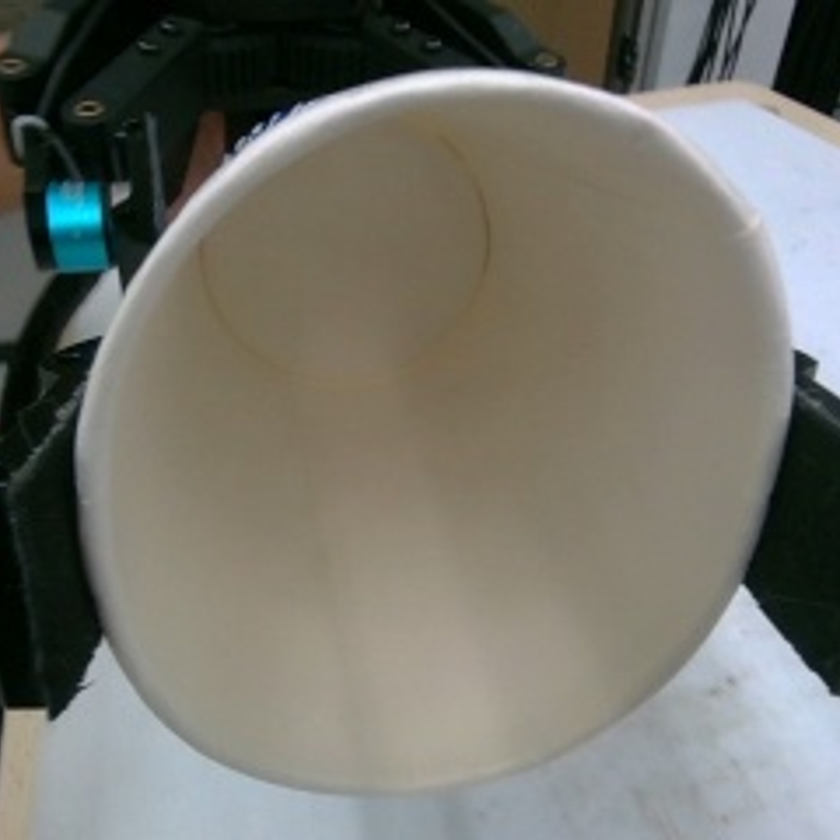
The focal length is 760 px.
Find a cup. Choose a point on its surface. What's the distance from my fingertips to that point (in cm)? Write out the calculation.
Where the fingertips would meet: at (416, 463), depth ≈ 11.2 cm
Cup: at (428, 421), depth ≈ 16.3 cm
Forward = object depth − fingertip depth = 16.3 − 11.2 = 5.1 cm
Right of the fingertips ≈ 0.7 cm
Down from the fingertips ≈ -0.6 cm
Straight-line distance = √(forward² + right² + down²) = √(5.1² + 0.7² + (-0.6)²) = 5.2 cm
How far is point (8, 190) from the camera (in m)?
0.310
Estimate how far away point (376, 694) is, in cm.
11.2
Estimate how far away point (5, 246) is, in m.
2.158
